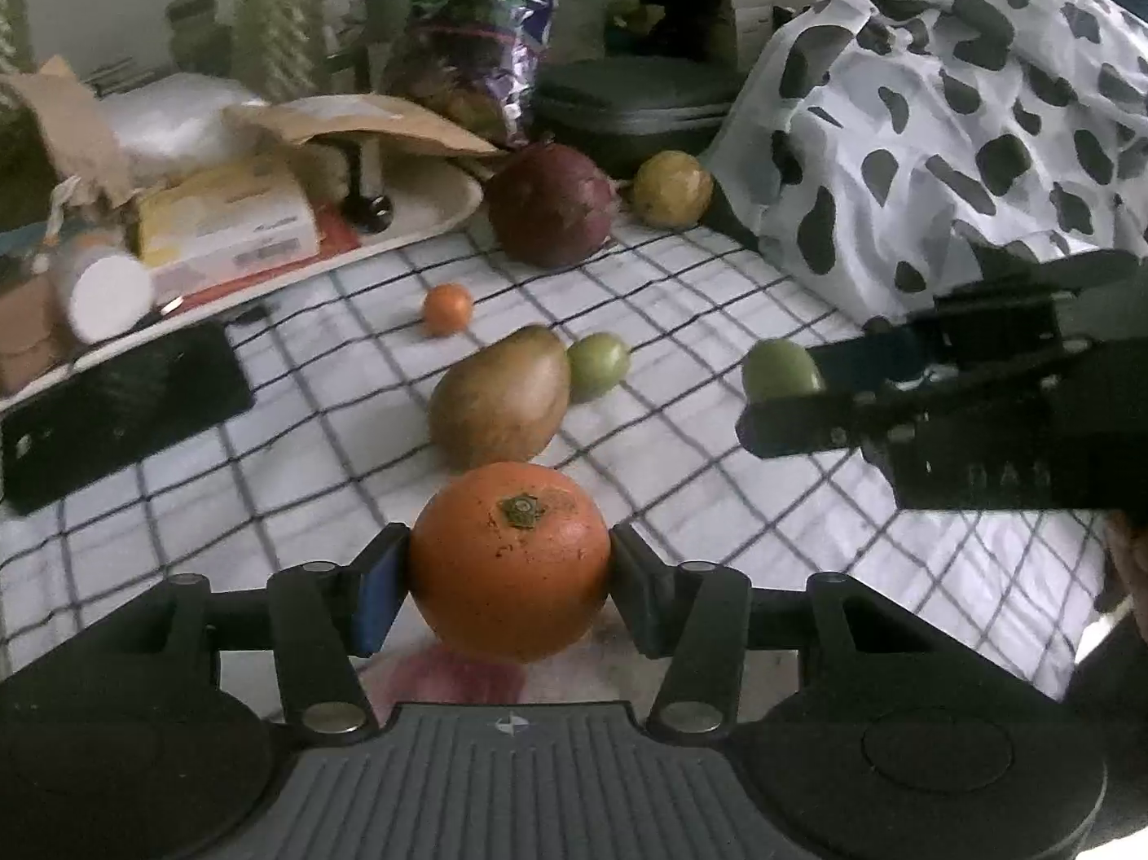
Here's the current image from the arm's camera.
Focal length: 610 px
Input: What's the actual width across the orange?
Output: 4.7 centimetres
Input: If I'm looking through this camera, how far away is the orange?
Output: 12.8 centimetres
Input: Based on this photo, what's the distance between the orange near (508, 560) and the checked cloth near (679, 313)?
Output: 25.7 centimetres
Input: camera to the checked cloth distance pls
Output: 34.8 centimetres
